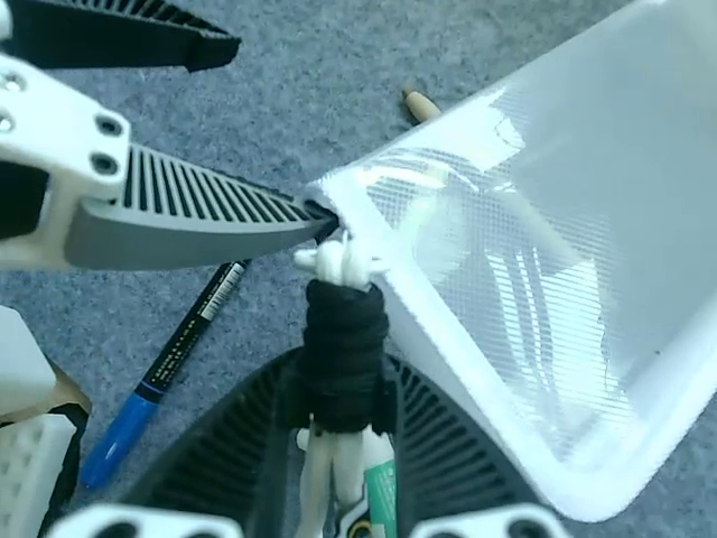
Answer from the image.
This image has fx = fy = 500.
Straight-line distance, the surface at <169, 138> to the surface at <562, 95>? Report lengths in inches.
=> 7.9
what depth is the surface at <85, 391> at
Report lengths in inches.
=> 8.8
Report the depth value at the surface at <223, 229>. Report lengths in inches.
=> 4.5
